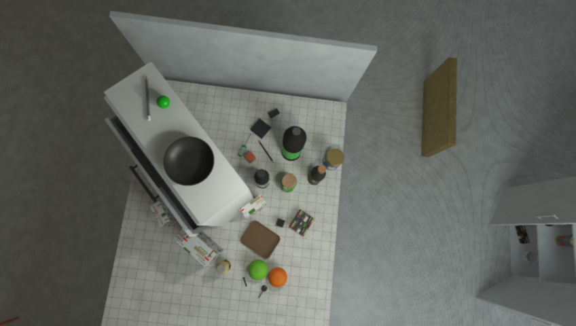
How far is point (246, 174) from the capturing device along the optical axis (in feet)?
4.782

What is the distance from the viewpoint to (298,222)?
4.604 ft

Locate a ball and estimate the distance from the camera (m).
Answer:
(163, 102), 1.003 m

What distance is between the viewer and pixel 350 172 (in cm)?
240.0

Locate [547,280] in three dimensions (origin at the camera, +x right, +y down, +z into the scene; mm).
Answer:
(1585, 721, 2065)

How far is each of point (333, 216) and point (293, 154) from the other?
328 millimetres

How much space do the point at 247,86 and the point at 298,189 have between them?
21.06 inches

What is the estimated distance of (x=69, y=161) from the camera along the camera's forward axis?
7.580 ft

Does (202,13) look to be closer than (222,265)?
No

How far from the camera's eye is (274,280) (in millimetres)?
1314

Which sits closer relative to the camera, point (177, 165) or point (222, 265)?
point (177, 165)

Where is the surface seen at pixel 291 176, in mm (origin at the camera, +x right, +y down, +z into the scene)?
(15, 52, 1329)

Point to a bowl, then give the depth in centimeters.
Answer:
(189, 161), 100.7 centimeters

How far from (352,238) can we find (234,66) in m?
1.456

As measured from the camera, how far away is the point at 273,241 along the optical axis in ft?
4.614

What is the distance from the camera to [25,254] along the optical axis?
7.160 feet

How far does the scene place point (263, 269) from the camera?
1321mm

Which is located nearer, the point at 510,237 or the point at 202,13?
the point at 510,237

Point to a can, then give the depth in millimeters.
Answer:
(333, 159), 1377 millimeters

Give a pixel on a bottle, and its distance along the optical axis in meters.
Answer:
(316, 174), 1.297 meters

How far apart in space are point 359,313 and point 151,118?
1.864 m
